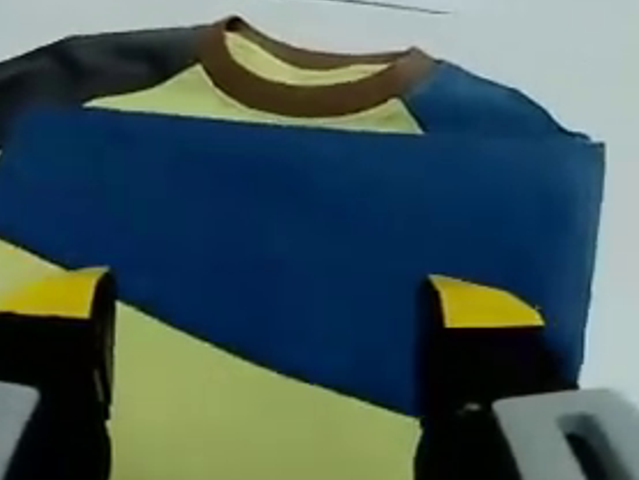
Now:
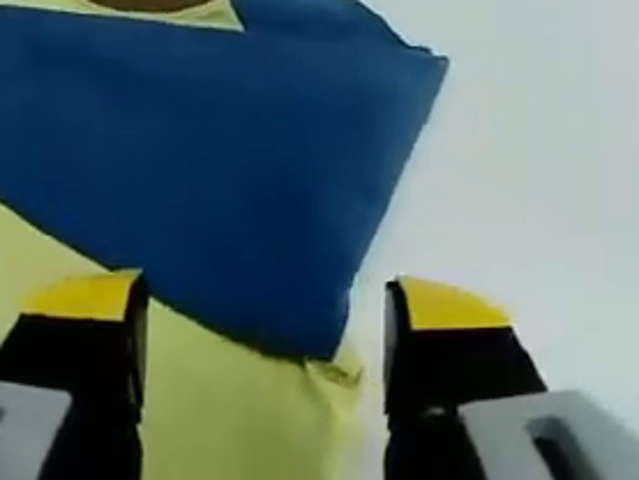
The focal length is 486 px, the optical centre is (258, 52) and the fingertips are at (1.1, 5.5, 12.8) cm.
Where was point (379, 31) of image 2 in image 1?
[543, 121]
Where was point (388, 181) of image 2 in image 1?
[587, 283]
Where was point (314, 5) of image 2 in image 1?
[479, 97]
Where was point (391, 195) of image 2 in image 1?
[588, 296]
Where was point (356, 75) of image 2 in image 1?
[540, 173]
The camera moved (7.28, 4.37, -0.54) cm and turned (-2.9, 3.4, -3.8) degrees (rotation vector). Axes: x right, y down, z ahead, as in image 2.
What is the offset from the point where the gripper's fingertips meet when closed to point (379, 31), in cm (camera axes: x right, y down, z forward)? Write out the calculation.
Same point in image 1: (543, 121)
Lens distortion: too large to triangulate
Estimated depth ≈ 23.4 cm
Right of the camera = (x − centre x) × depth / focal length = (379 − 258) × 23.4 / 486 = 5.8 cm
Down from the camera = (y − centre y) × depth / focal length = (31 − 52) × 23.4 / 486 = -1.0 cm
From the fingertips = (right, down, depth) − fingertips = (5.8, -1.0, 23.4) − (1.1, 5.5, 12.8) = (4.7, -6.5, 10.6) cm
Between the fingers? no
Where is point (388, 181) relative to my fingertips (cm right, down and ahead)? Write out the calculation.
Same point in image 1: (587, 283)
Lens distortion: too large to triangulate
Estimated depth ≈ 17.0 cm
Right of the camera ≈ 4.8 cm
Down from the camera ≈ 4.7 cm
From the fingertips = (right, down, depth) − fingertips = (4.8, 4.7, 17.0) − (1.1, 5.5, 12.8) = (3.7, -0.8, 4.2) cm
Between the fingers? no
